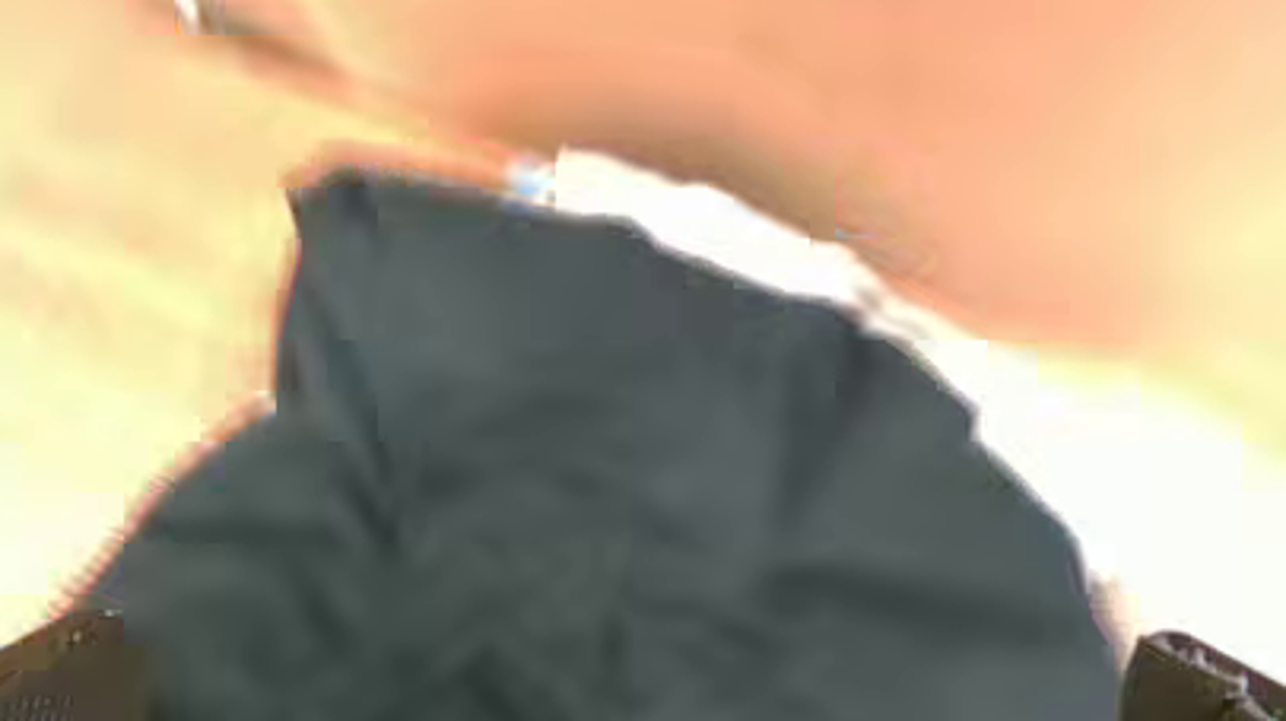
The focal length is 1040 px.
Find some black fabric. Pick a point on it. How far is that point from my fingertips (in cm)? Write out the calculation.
Where the fingertips would meet: pixel (624, 669), depth ~ 9.5 cm
Black fabric: pixel (608, 601), depth ~ 26.6 cm
Ahead = object depth - fingertip depth = 26.6 - 9.5 = 17.1 cm
Right of the fingertips ~ -0.6 cm
Down from the fingertips ~ 4.3 cm
Total distance = sqrt(ahead**2 + right**2 + down**2) = sqrt(17.1**2 + (-0.6)**2 + 4.3**2) = 17.6 cm
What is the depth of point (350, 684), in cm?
26.1
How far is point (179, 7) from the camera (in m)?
0.496
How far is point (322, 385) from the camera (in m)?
0.282
